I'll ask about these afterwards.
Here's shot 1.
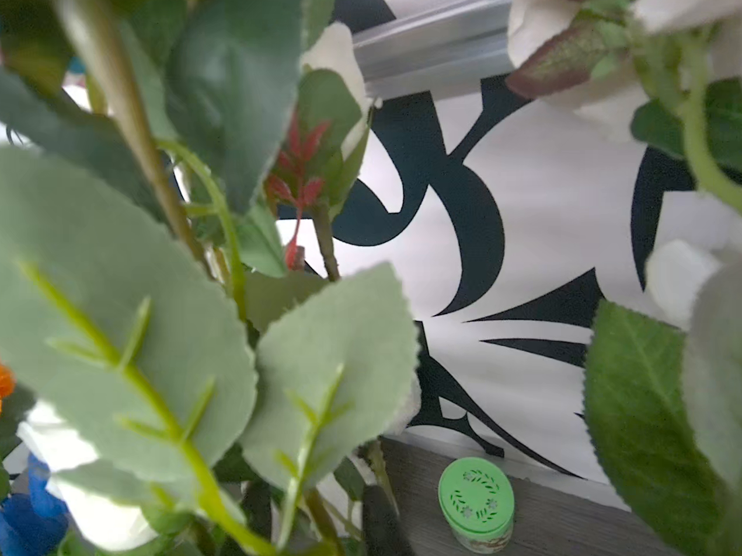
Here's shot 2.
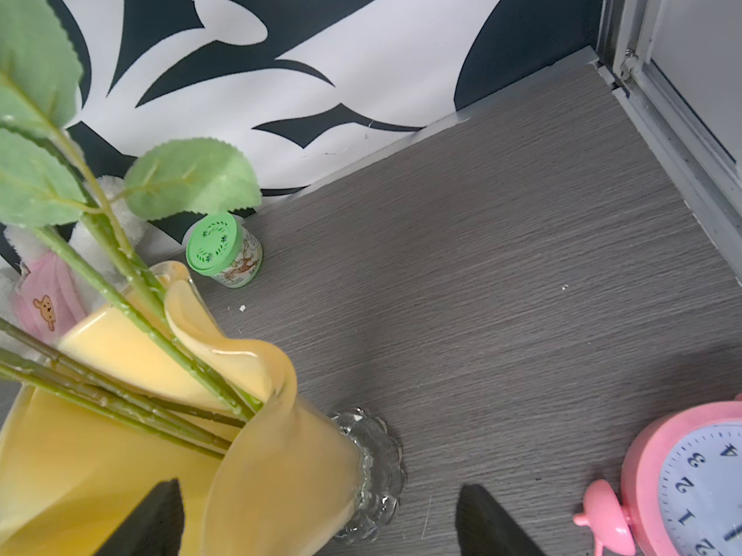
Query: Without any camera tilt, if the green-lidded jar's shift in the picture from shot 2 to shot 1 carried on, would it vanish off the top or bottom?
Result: bottom
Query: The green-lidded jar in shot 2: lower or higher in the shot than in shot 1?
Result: higher
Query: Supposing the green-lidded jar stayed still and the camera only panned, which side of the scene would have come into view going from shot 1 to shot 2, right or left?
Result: right
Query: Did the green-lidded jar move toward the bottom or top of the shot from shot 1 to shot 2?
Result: top
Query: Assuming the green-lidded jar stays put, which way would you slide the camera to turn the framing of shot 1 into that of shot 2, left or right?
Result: right
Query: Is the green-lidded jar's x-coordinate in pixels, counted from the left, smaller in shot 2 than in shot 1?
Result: yes
